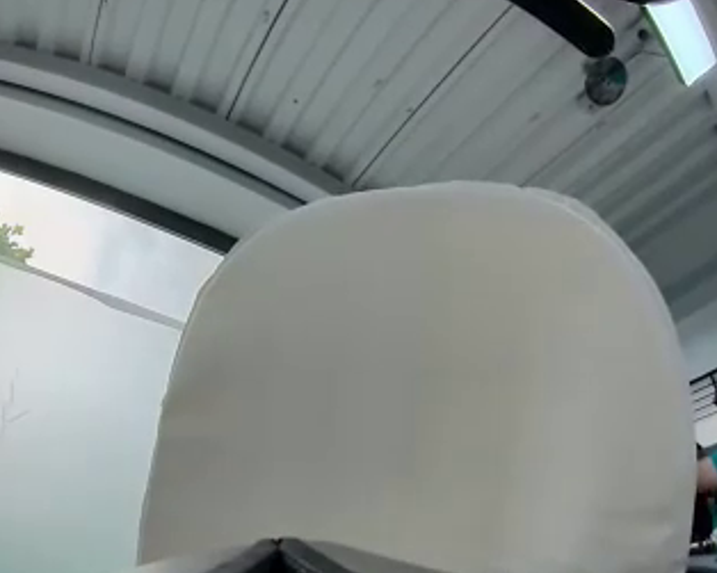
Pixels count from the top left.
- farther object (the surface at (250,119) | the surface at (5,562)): the surface at (250,119)
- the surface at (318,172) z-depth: 5.4 feet
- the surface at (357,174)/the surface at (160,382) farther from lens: the surface at (357,174)
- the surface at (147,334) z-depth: 3.5 feet
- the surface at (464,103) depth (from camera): 4.9 feet
